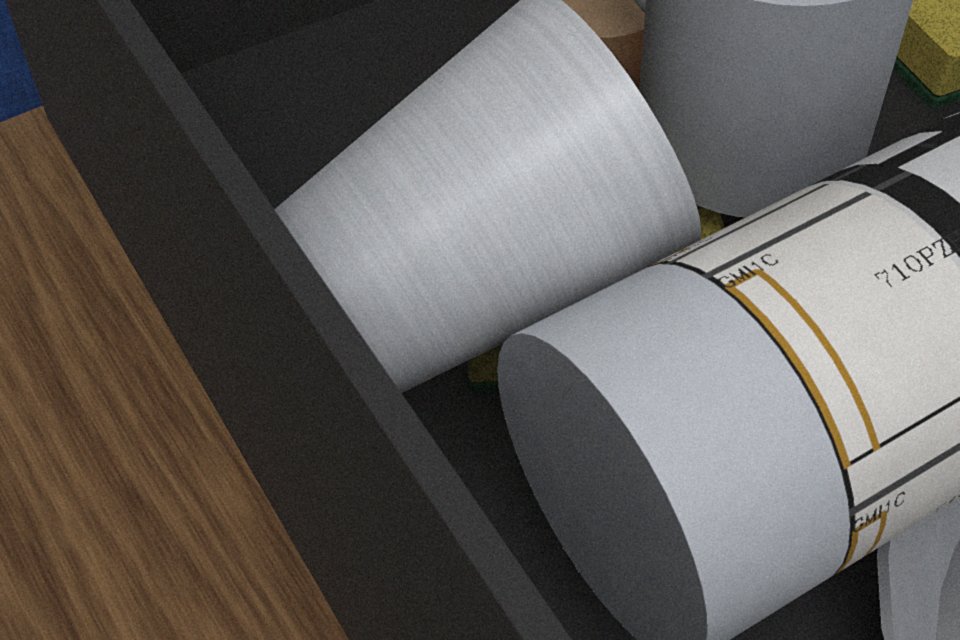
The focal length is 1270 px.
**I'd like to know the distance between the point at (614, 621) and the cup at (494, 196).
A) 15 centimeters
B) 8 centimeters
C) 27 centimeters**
A

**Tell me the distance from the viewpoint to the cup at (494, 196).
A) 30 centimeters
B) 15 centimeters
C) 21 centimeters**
A

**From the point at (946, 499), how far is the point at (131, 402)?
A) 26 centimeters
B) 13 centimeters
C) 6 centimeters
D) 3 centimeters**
A

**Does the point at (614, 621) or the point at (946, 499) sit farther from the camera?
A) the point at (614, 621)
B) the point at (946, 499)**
A

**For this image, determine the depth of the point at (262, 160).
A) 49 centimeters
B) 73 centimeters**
A

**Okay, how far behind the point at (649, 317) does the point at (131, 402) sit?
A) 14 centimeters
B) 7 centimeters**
A

